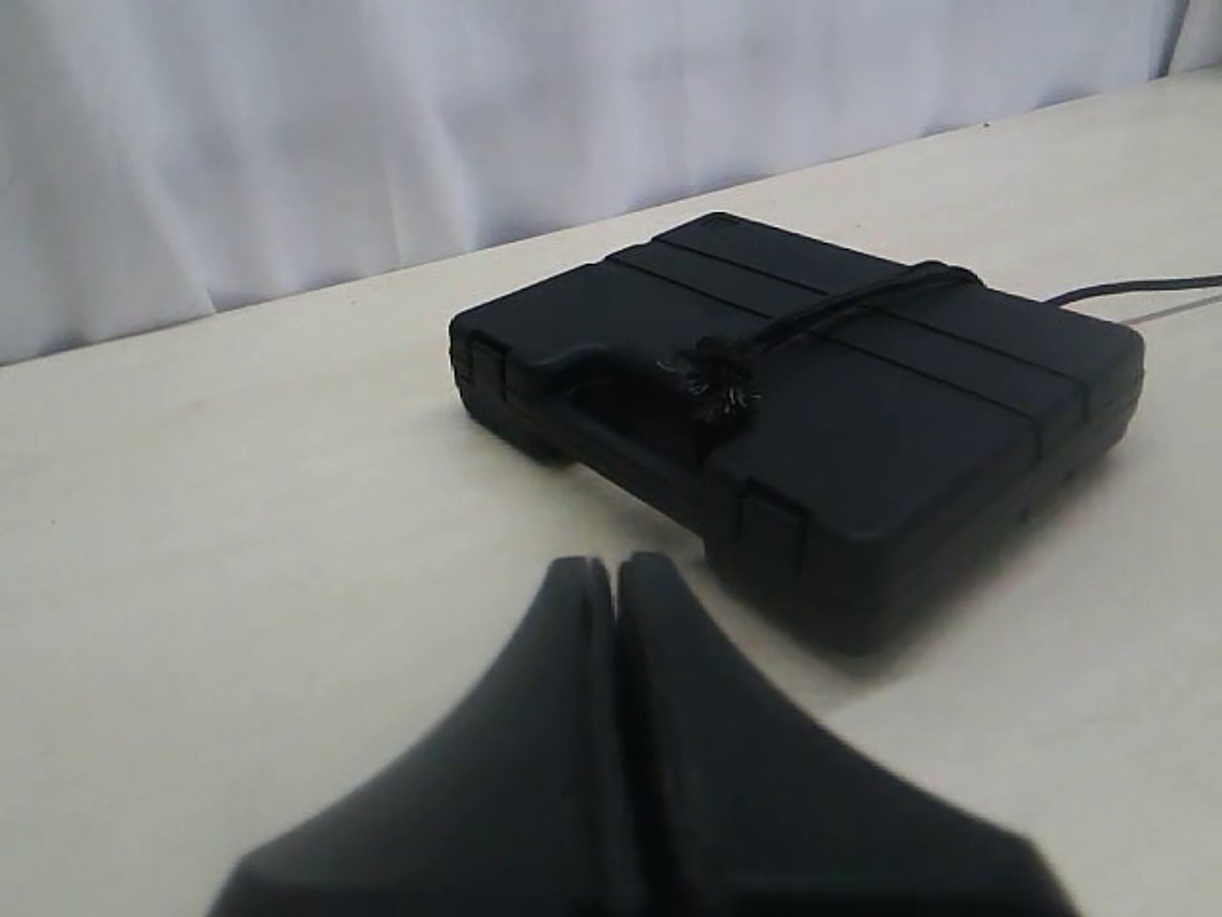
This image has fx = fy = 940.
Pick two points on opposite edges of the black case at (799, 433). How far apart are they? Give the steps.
Real size ≈ 28.0 cm
Edges: (450, 332), (1039, 504)
Apparent size = √((1039 - 450)² + (504 - 332)²) = 614 px
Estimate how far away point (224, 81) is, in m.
0.568
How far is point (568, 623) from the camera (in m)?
0.095
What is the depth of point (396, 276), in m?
0.676
